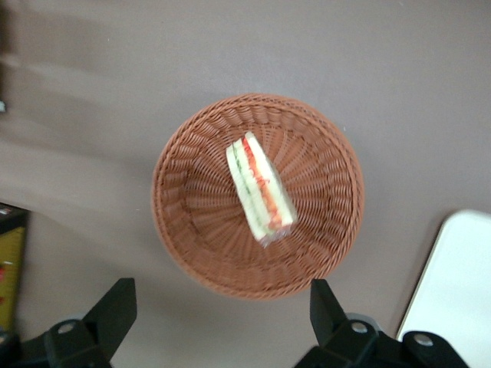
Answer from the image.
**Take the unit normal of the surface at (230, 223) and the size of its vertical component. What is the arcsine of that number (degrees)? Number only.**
88

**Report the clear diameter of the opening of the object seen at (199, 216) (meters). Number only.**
0.274

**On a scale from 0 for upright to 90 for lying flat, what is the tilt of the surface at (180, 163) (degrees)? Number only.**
28

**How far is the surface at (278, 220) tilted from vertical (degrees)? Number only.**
62

